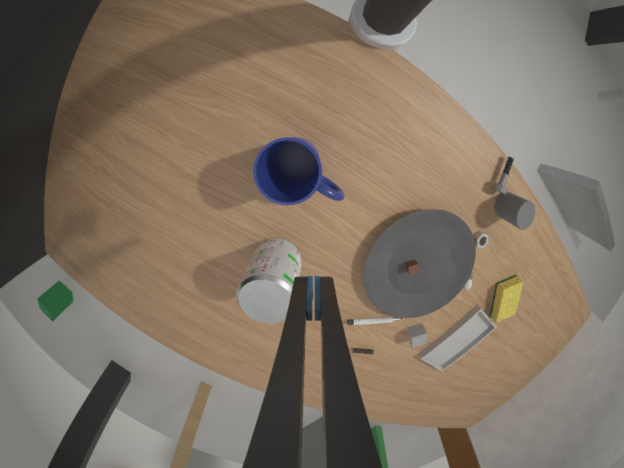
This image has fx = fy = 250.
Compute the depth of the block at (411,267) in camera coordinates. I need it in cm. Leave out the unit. 36.1
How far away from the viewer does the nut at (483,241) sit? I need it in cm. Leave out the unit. 35.9
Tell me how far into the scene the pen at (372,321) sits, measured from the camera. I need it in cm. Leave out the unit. 41.6
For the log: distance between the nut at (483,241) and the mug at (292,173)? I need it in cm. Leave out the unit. 33.8
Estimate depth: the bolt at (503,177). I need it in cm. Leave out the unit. 30.3
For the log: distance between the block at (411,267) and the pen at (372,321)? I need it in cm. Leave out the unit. 12.6
